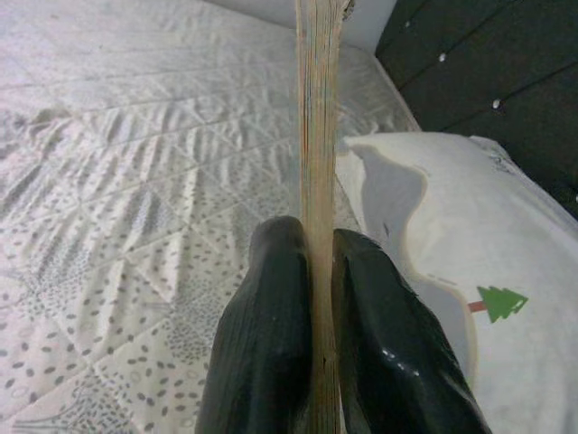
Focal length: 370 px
Between the surface at 44,113 and the surface at 230,28, the one that lies farther from the camera is the surface at 230,28.
The segment joining the thin book at pixel 315,181 and the surface at 92,225 has a length of 447 mm.
The camera depth at the thin book at pixel 315,181 is 100 mm.
The surface at 230,28 and the surface at 545,274 sit about 1022 mm from each other.
The z-distance from the camera to the surface at 221,14 is 1142 mm.
